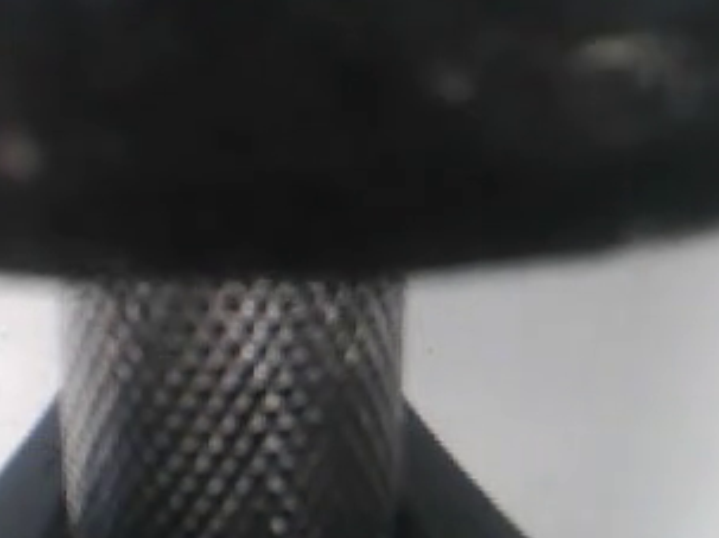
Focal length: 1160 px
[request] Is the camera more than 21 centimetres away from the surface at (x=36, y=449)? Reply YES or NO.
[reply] NO.
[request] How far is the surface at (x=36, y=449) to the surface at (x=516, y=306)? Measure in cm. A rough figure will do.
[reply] 8
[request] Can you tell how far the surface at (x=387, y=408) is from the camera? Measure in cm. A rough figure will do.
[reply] 9
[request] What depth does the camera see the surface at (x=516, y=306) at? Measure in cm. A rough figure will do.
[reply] 16
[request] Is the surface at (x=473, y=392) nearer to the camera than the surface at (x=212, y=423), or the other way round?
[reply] surface at (x=212, y=423)
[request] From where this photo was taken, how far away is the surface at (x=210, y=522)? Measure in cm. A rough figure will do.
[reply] 8
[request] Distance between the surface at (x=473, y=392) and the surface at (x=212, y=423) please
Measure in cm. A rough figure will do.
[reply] 9
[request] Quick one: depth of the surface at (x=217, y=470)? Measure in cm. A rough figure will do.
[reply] 8
